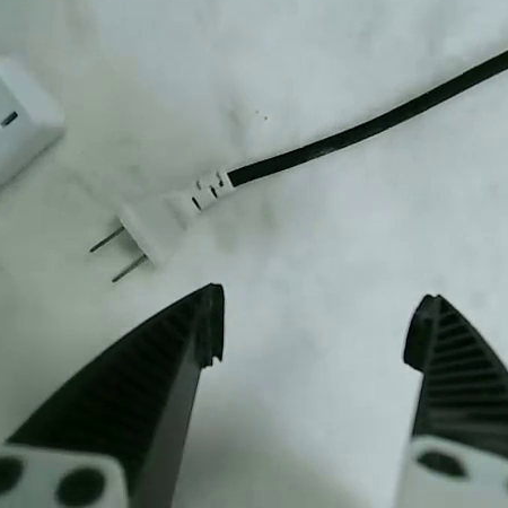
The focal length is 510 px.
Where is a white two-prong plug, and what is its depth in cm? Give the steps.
Pixel: (157, 222)
Edge pixels: (153, 197), (174, 250)
Size in pixels = sqrt((174 - 153)^2 + (250 - 197)^2) = 57 px
Physical size: about 2.0 cm
Distance from the camera = focal length * physical size / size in pixels = 510 * 2.0 / 57 = 17.9 cm
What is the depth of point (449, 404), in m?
0.088
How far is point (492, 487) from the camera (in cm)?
7.1
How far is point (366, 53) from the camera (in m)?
0.160
